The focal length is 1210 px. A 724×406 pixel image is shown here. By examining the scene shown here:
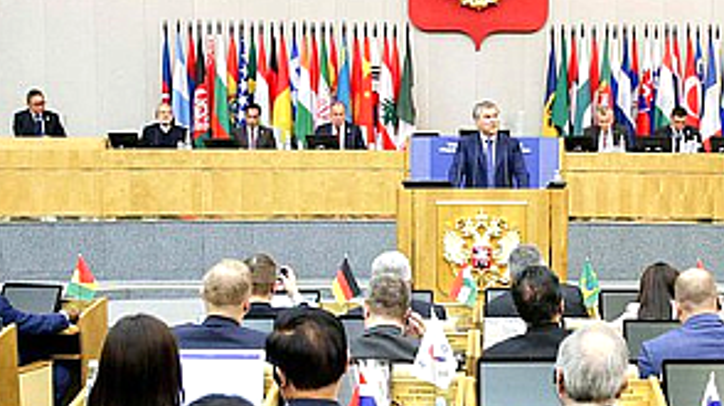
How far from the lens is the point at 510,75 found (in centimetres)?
1499

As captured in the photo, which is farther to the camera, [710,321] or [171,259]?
[171,259]

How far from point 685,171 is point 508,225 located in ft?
10.3

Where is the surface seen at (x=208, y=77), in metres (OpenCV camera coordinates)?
(-1.80, -1.48, 14.74)

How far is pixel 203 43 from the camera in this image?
1499 cm

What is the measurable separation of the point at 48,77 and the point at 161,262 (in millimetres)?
4214

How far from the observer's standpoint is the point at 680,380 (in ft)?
16.4

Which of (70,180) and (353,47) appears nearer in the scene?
(70,180)

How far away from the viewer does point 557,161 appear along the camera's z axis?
433 inches

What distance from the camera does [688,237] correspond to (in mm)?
11441

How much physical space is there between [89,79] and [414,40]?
13.0 feet

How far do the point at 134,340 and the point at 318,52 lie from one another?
10897 mm

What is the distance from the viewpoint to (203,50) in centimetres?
1496

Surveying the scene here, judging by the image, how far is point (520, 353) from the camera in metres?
5.20

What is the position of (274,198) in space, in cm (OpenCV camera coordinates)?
(-83, -4, 1183)

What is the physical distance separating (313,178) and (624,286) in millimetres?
3146

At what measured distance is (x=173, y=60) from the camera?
48.8 feet

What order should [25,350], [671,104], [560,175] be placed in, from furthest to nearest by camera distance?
1. [671,104]
2. [560,175]
3. [25,350]

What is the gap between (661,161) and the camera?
11.4 m

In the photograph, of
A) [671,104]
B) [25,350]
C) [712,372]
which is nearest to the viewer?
[712,372]

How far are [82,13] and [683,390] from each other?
11.6 m

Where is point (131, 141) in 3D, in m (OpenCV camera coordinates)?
(-2.22, -0.59, 12.15)

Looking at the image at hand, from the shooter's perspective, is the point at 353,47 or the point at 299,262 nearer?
the point at 299,262
